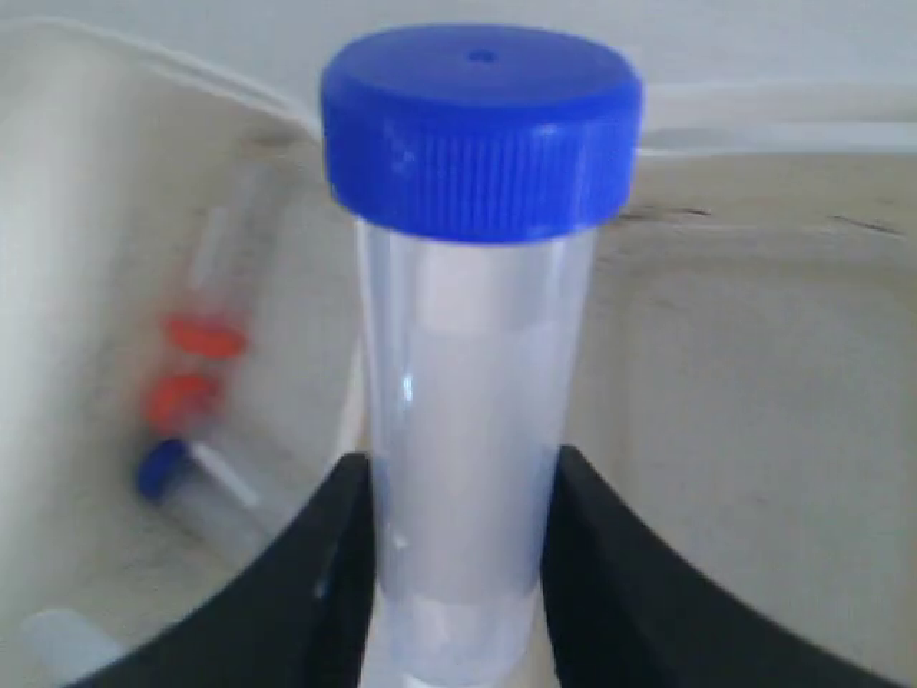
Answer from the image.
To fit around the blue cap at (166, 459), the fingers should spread 1.9 cm.
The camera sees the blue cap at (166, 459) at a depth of 37.1 cm.
